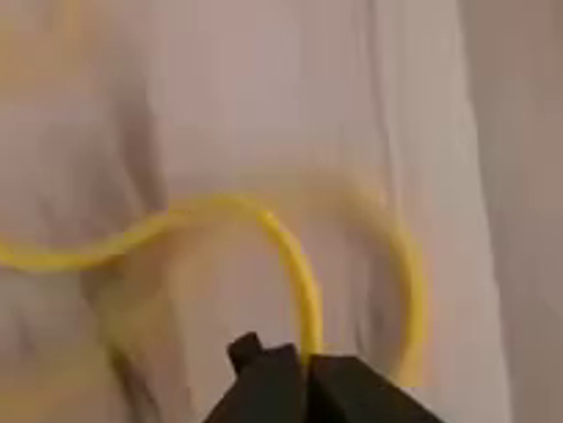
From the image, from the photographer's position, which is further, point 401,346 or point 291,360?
point 401,346

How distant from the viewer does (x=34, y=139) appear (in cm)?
12.6

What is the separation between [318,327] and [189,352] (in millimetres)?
18

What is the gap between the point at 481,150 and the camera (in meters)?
0.126

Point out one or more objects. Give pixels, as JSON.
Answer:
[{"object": "yellow band", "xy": [133, 288]}]

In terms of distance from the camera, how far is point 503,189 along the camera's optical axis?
0.414 feet

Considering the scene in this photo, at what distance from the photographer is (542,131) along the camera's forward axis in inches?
4.99

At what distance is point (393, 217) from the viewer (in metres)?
0.126

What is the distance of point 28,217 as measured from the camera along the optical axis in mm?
125

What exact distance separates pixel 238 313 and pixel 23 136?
40 mm

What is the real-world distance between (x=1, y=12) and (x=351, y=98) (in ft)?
0.169

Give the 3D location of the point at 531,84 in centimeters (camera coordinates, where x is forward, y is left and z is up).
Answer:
(12.7, -3.5, 1.8)

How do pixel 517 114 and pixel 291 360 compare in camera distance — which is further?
pixel 517 114

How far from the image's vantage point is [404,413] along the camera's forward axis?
8.5 centimetres

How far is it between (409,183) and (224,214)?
2.6cm

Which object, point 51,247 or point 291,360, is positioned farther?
point 51,247

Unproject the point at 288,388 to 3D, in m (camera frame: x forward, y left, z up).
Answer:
(0.091, -0.001, -0.018)

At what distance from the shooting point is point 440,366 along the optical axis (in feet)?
0.405
